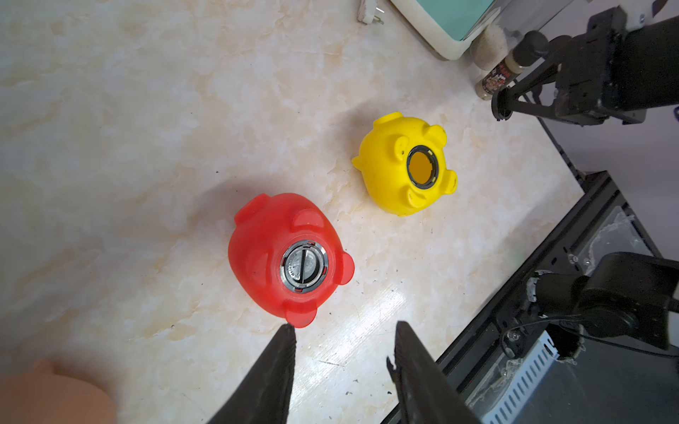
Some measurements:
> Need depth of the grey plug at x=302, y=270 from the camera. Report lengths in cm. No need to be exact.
22 centimetres.
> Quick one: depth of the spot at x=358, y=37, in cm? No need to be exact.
39 centimetres.
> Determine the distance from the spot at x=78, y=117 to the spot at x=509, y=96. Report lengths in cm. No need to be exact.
49 centimetres.
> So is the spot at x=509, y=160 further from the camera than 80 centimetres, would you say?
Nope.
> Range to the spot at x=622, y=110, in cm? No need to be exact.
19 centimetres.
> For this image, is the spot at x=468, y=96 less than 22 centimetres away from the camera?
Nope.
